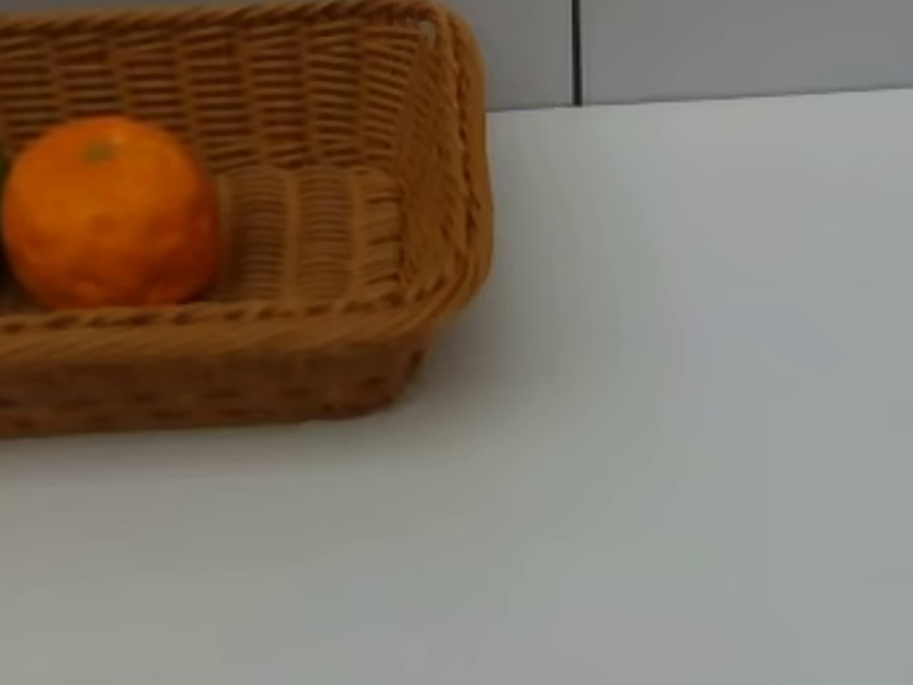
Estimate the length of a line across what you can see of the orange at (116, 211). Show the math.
Real size ≈ 7.2 cm
Opposite edges: (1, 211), (219, 211)
Size in the image = 219 - 1 = 218 px
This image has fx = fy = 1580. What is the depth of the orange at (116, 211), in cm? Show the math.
Distance = focal length · real size / size in the image = 1580 · 7.2 / 218 = 52.2 cm
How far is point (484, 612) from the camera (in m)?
0.487
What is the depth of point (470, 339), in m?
0.574
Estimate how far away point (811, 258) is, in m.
0.599
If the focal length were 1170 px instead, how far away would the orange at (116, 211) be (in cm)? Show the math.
Distance = focal length · real size / size in the image = 1170 · 7.2 / 218 = 38.6 cm
